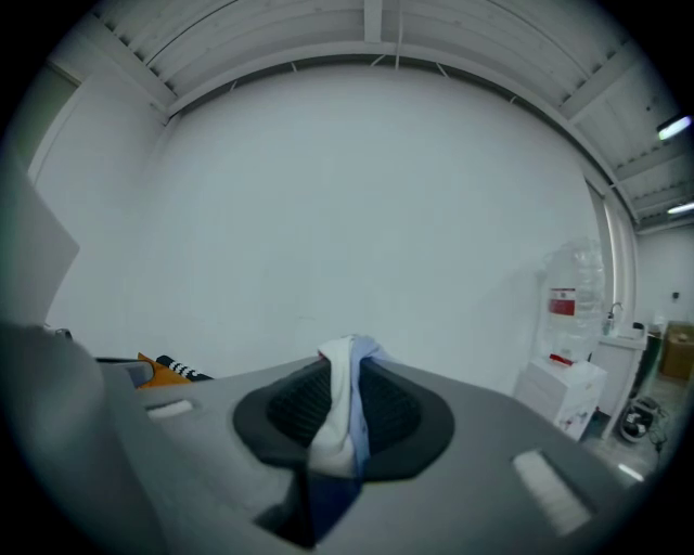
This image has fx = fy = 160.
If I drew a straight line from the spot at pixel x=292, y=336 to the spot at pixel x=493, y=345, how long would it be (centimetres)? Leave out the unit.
85.2

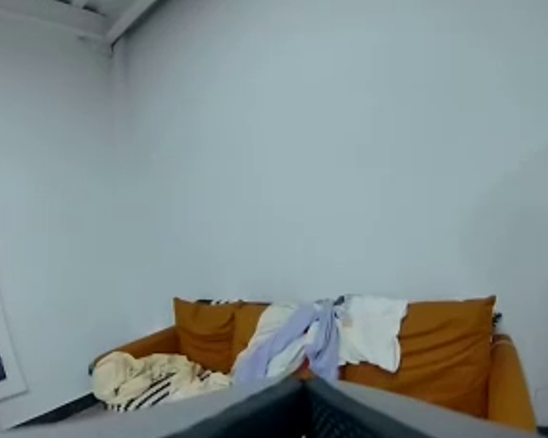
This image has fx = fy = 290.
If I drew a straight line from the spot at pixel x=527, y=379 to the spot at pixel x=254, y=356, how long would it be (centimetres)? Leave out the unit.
106.0

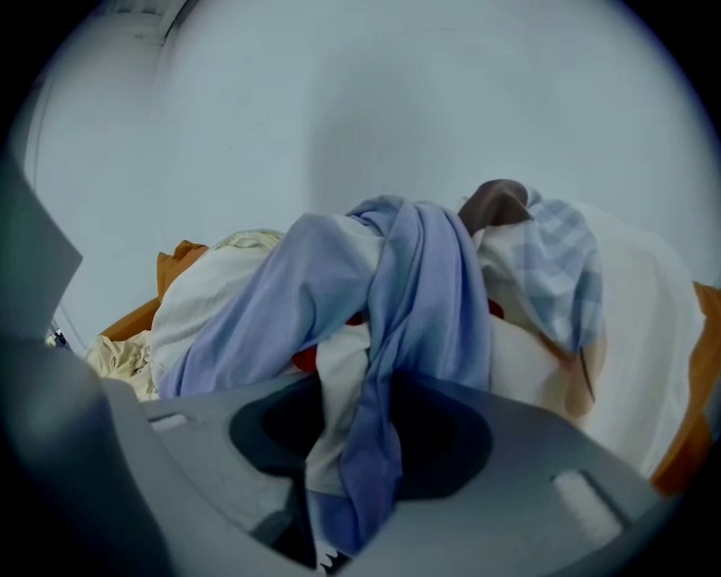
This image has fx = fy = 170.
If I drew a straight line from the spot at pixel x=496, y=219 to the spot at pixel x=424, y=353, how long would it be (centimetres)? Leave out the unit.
7.9

